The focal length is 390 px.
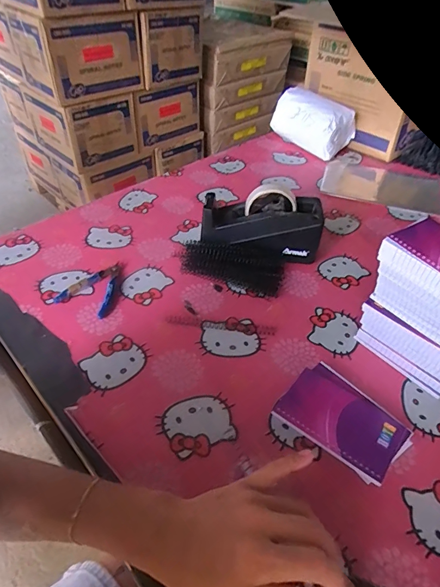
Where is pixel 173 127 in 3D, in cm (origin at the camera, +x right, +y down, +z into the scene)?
(-26.3, -93.7, 220.4)

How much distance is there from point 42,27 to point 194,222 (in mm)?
1406

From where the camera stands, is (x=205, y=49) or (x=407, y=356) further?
(x=205, y=49)

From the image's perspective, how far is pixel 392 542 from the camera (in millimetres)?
382

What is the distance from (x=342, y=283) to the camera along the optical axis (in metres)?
0.656

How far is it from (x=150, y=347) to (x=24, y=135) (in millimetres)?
2452

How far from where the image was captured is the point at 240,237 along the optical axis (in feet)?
2.152

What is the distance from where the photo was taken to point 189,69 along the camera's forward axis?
6.763 ft

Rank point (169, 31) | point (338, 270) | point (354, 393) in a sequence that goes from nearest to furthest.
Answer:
point (354, 393), point (338, 270), point (169, 31)

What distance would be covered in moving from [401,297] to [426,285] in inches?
1.68

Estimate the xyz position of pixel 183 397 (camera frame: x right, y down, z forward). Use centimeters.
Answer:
(-4.6, 13.0, 48.6)

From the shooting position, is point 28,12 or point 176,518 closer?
point 176,518

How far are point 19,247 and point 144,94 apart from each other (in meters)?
1.599

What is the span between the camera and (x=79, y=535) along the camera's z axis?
303 millimetres

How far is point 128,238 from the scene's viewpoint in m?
0.729

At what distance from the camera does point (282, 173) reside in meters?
0.942

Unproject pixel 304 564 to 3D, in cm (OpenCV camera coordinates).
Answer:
(5.6, 17.9, 25.8)

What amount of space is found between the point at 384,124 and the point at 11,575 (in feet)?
5.087

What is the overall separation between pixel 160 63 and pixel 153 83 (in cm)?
9.7

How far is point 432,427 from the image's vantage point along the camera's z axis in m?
0.471

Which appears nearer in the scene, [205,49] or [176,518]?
[176,518]

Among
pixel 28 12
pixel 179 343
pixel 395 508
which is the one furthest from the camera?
pixel 28 12

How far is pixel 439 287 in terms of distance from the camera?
0.433m
